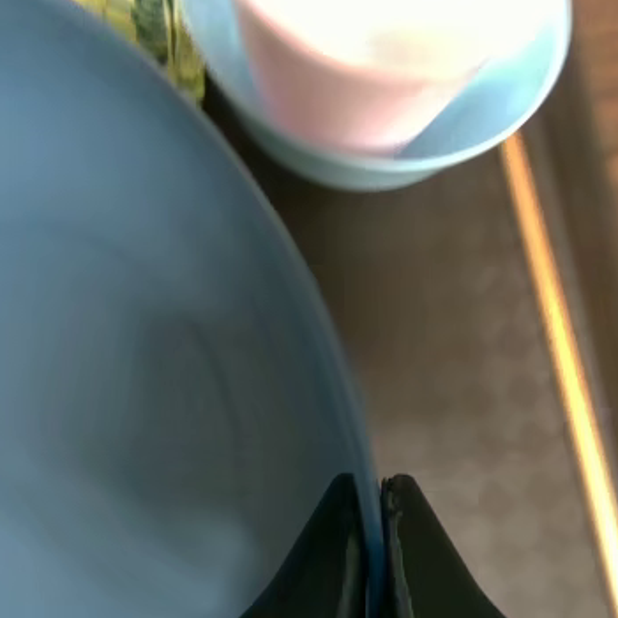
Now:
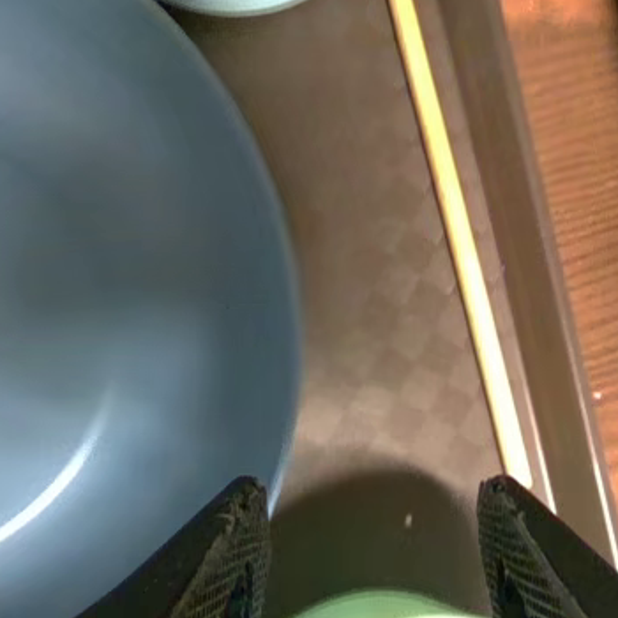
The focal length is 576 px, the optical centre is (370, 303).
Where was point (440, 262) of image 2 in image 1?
[547, 400]
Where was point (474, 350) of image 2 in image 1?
[577, 490]
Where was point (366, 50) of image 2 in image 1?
[486, 210]
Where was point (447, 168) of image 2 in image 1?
[556, 316]
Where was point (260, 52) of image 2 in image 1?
[395, 211]
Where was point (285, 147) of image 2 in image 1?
[411, 293]
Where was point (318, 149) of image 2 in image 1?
[440, 295]
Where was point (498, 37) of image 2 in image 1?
[605, 198]
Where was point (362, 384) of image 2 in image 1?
[469, 515]
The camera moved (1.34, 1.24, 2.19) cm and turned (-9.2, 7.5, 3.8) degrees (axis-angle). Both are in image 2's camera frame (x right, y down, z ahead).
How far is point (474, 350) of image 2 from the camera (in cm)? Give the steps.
Same point in image 1: (577, 490)
Lens distortion: small
With the camera's turn undone = (577, 490) rotated by (9.2, -7.5, -3.8) degrees = (498, 377)
Disparity in y = 377 - 350 = 27 px
Pixels from centre = 377 - 303 = 74 px
Depth = (focal length * move down - pixels from centre * move ahead) / disparity = (576 * 1.24 - 74 * 2.19) / 27 = (714.24 - 162.06) / 27 = 552.18 / 27 = 20.5 cm
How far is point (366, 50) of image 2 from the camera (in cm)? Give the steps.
Same point in image 1: (486, 210)
Lens distortion: small
With the camera's turn undone = (486, 210) rotated by (9.2, -7.5, -3.8) degrees = (402, 109)
Disparity in y = 109 - 50 = 59 px
Pixels from centre = 109 - 303 = -194 px
Depth = (focal length * move down - pixels from centre * move ahead) / disparity = (576 * 1.24 - (-194) * 2.19) / 59 = (714.24 - (-424.86)) / 59 = 1139.1 / 59 = 19.3 cm
